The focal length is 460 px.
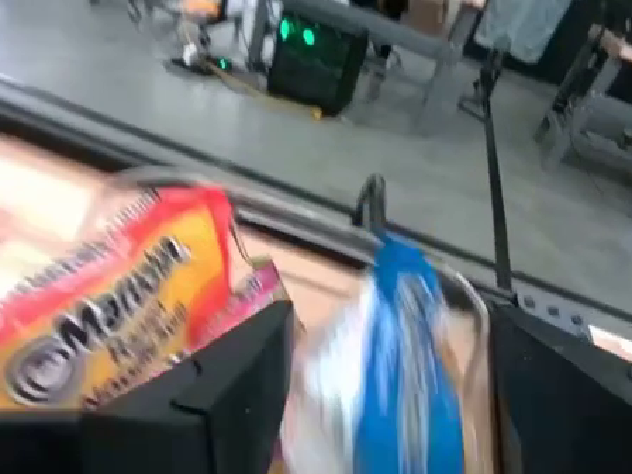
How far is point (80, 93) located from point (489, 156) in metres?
2.376

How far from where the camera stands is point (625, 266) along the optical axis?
2302mm

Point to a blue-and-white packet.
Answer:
(403, 327)

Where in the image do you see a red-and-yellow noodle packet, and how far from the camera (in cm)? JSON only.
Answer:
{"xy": [86, 327], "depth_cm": 15.5}

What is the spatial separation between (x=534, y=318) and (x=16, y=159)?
0.397 m

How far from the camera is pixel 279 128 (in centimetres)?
247.9

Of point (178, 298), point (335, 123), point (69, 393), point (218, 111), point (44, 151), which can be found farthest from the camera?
point (335, 123)

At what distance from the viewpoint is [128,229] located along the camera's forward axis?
0.192 m

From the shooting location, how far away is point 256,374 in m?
0.077

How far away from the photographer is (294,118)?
2.620m

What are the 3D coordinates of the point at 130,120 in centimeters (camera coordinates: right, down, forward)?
(-83.9, -53.0, 215.2)

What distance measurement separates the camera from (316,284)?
13.35 inches

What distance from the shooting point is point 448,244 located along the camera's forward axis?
2.029m

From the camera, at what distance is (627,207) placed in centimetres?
292.6

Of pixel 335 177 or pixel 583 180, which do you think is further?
pixel 583 180

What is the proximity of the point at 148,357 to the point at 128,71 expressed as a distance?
2.695 m

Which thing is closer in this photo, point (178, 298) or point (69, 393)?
point (69, 393)

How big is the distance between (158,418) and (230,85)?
2873mm

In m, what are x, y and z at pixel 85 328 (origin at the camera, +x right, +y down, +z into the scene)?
(-0.075, 0.030, 0.154)
